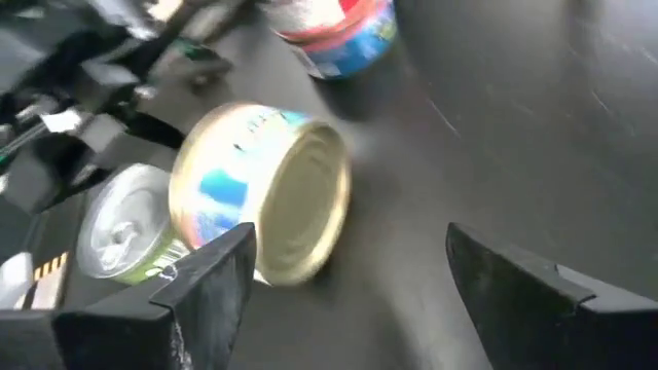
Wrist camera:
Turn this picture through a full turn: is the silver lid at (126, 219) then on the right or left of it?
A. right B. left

B

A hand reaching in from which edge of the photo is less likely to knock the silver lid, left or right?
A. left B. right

B

